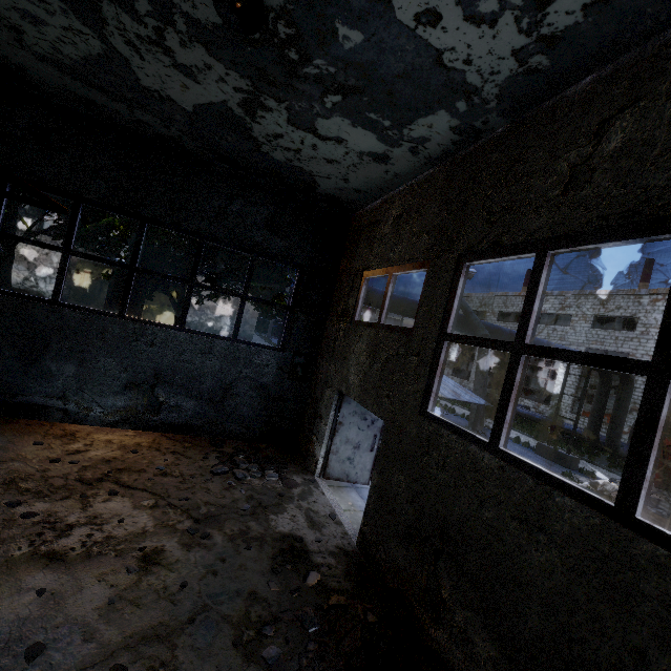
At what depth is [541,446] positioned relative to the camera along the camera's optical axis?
16.8 meters

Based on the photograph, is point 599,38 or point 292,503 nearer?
point 599,38

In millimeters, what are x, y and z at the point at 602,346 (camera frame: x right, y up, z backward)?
(19521, -760, -24652)

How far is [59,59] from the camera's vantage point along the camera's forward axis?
5.69 meters

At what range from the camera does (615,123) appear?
330cm

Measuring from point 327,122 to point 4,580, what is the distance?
293 inches

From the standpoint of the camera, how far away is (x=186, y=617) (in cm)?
379

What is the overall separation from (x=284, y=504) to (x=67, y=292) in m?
28.5

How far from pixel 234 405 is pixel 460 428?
6426 mm

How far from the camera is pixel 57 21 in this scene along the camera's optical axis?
4811mm

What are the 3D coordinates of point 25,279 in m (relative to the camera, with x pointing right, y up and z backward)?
(-23.15, 4.17, -25.04)

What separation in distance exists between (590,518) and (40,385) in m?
9.89

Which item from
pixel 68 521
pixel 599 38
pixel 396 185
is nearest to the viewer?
pixel 599 38

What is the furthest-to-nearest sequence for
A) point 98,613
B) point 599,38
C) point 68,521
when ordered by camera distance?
point 68,521 > point 98,613 > point 599,38

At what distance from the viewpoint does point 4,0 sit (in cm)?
465

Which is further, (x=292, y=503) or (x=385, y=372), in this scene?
(x=292, y=503)

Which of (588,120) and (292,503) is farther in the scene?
(292,503)

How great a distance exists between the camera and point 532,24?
329cm

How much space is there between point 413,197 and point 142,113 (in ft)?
19.0

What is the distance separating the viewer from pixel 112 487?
5.79 meters

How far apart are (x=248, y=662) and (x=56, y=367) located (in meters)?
7.26

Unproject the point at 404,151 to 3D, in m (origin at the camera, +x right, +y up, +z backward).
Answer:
(1.22, 3.25, -5.94)

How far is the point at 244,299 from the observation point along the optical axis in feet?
29.1
